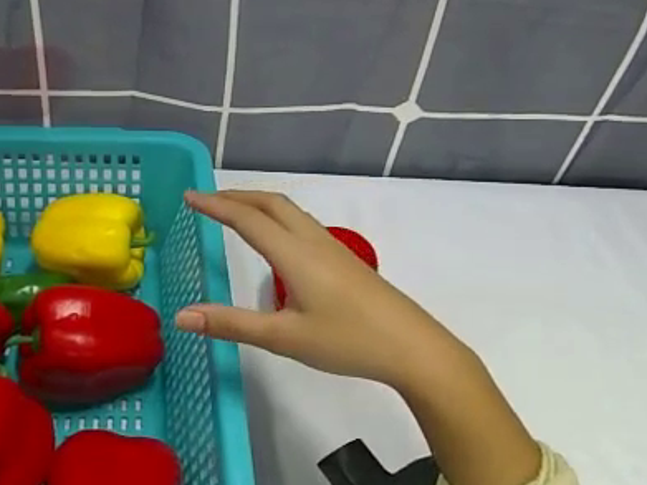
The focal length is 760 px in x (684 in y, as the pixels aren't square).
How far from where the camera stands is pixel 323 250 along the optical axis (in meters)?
0.374

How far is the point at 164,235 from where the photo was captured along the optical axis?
0.562m

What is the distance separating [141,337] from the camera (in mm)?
491

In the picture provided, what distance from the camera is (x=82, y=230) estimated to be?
505 millimetres

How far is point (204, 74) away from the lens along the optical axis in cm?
61.0

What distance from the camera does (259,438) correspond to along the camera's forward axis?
492 mm

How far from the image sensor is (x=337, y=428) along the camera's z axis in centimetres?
51.0

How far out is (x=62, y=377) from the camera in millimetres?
444

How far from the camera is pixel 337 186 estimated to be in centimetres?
71.9

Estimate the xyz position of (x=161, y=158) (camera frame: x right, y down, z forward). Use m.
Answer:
(-0.117, -0.068, 0.543)
